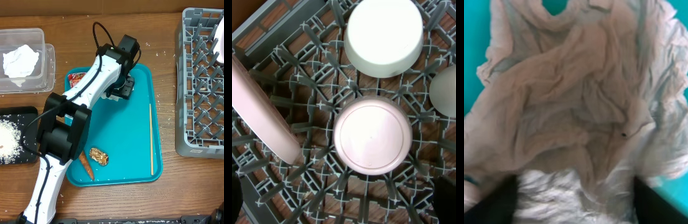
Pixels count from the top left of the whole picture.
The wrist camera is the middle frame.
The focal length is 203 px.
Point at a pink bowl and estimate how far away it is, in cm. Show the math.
Pixel: (373, 137)
Edge pixels: (372, 96), (372, 175)
Size in pixels = 175 - 96 = 79 px
Physical size ≈ 10.4 cm
Depth = focal length · physical size / size in pixels = 203 · 10.4 / 79 = 26.7 cm
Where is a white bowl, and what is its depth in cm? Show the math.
Pixel: (382, 34)
Edge pixels: (345, 39), (423, 39)
Size in pixels = 423 - 345 = 78 px
Physical size ≈ 10.4 cm
Depth = focal length · physical size / size in pixels = 203 · 10.4 / 78 = 27.1 cm
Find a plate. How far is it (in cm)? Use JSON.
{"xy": [246, 102], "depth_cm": 18.4}
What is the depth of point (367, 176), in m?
0.338
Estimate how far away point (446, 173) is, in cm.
32.8
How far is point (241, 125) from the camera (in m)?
0.392
